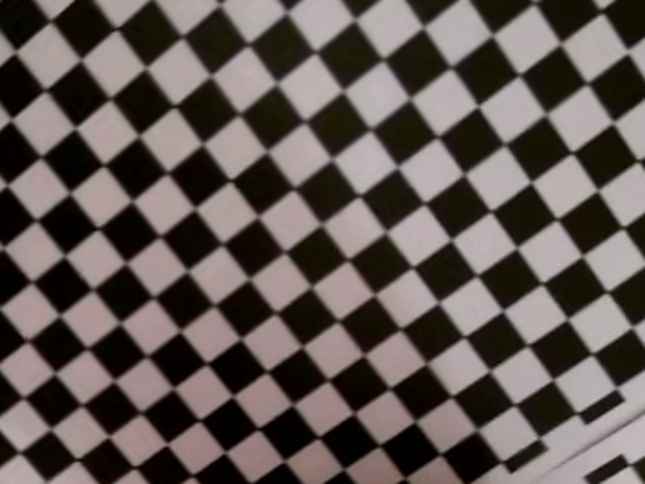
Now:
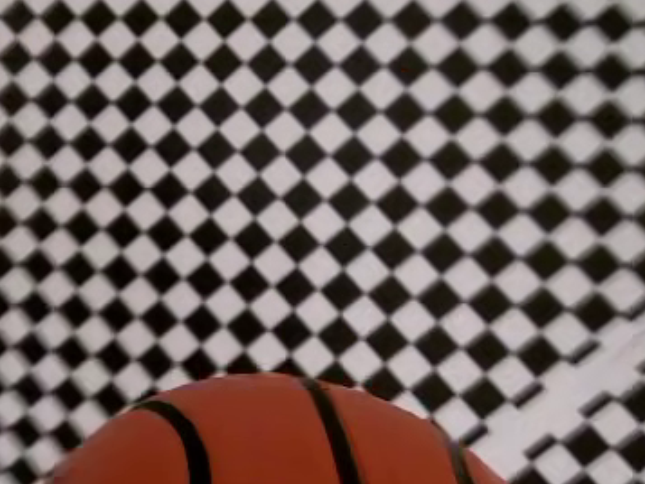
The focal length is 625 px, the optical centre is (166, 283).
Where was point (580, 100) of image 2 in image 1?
[641, 125]
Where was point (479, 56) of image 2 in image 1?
[513, 46]
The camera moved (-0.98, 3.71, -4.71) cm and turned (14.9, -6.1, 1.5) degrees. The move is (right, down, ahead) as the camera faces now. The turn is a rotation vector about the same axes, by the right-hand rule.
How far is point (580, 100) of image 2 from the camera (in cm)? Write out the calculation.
Same point in image 1: (641, 125)
Lens distortion: small
Corrected for the turn = (641, 125) rotated by (-14.9, 6.1, -1.5) degrees = (733, 270)
Parallax in y = 270 - 100 = 170 px
Pixels from centre = 270 - 283 = -13 px
Depth = (focal length * move down - pixels from centre * move ahead) / parallax = (625 * 3.71 - (-13) * (-4.71)) / 170 = (2318.75 - 61.23) / 170 = 2257.52 / 170 = 13.3 cm
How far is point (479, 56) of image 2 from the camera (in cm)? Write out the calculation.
Same point in image 1: (513, 46)
Lens distortion: small
Corrected for the turn = (513, 46) rotated by (-14.9, 6.1, -1.5) degrees = (575, 200)
Parallax in y = 200 - 56 = 144 px
Pixels from centre = 200 - 283 = -83 px
Depth = (focal length * move down - pixels from centre * move ahead) / parallax = (625 * 3.71 - (-83) * (-4.71)) / 144 = (2318.75 - 390.93) / 144 = 1927.82 / 144 = 13.4 cm
